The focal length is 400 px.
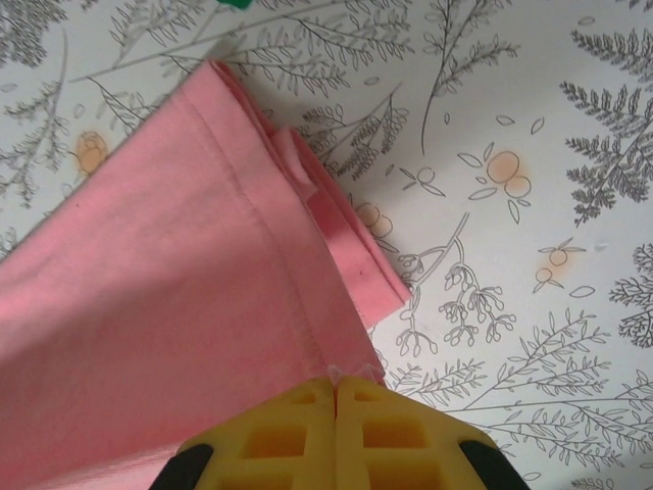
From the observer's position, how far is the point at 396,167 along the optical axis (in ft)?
0.542

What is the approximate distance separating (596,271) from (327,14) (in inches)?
5.89

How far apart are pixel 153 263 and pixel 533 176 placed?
166 mm

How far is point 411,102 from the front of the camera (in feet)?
0.523

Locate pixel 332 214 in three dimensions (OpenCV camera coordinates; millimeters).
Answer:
(1, -12, 166)

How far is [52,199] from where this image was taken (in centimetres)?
19.7

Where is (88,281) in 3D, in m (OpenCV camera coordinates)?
(-0.118, 0.018, 0.193)

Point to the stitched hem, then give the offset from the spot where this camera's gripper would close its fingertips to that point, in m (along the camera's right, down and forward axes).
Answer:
(297, 296), offset (-0.014, -0.016, 0.061)

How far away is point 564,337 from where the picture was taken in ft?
0.545

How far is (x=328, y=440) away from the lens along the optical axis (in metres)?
0.064

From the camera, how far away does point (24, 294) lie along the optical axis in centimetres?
20.5

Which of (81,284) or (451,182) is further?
(81,284)

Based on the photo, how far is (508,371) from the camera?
0.173m

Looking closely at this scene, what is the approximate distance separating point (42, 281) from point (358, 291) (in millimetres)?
162

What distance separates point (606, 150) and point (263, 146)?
0.132m

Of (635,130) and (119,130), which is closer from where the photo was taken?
(635,130)

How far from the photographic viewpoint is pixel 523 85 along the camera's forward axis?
0.151 meters
